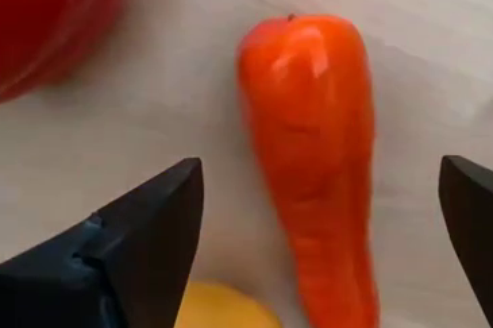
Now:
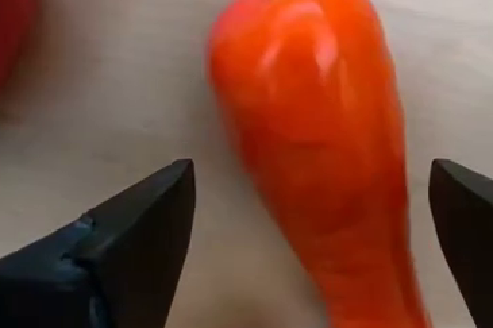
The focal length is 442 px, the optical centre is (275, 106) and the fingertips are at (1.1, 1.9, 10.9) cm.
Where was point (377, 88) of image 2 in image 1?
[357, 100]
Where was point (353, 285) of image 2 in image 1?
[317, 247]
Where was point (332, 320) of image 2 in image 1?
[299, 276]
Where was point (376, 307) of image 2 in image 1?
[333, 268]
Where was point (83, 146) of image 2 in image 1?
[135, 113]
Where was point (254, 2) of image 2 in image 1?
[277, 23]
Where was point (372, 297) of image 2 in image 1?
[331, 259]
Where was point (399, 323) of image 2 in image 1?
[349, 284]
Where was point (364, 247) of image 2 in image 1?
[329, 216]
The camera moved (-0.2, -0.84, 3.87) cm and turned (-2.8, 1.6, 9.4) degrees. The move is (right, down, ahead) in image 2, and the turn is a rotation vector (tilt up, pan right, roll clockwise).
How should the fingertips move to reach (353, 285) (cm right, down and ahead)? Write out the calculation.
Same point in image 1: (317, 247)
Lens distortion: small
Without the rotation = (317, 247) rotated by (2.8, -1.6, -9.4) degrees = (324, 216)
Shift in y = 216 − 285 = -69 px
Pixels from centre = 216 − 106 = 110 px
Depth = (focal length × move down − pixels from centre × move ahead) ÷ shift = (442 × (-0.84) − 110 × 3.87) ÷ (-69) = (-371.28 − 425.7) ÷ (-69) = -796.98 ÷ (-69) = 11.6 cm
Right of the camera = (x − centre x) × depth ÷ focal length = (353 − 275) × 11.6 ÷ 442 = 2.0 cm
Down from the camera = (y − centre y) × depth ÷ focal length = (285 − 106) × 11.6 ÷ 442 = 4.7 cm
Offset = (right, down, depth) − fingertips = (2.0, 4.7, 11.6) − (1.1, 1.9, 10.9) = (0.9, 2.8, 0.7) cm
Between the fingers? no
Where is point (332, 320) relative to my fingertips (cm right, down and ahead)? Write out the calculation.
Same point in image 1: (299, 276)
Lens distortion: small
Without the rotation = (299, 276) rotated by (2.8, -1.6, -9.4) degrees = (312, 246)
Shift in y = 246 − 320 = -74 px
Pixels from centre = 246 − 106 = 140 px
Depth = (focal length × move down − pixels from centre × move ahead) ÷ shift = (442 × (-0.84) − 140 × 3.87) ÷ (-74) = (-371.28 − 541.8) ÷ (-74) = -913.08 ÷ (-74) = 12.3 cm
Right of the camera = (x − centre x) × depth ÷ focal length = (332 − 275) × 12.3 ÷ 442 = 1.6 cm
Down from the camera = (y − centre y) × depth ÷ focal length = (320 − 106) × 12.3 ÷ 442 = 6.0 cm
Offset = (right, down, depth) − fingertips = (1.6, 6.0, 12.3) − (1.1, 1.9, 10.9) = (0.5, 4.1, 1.4) cm
Between the fingers? no
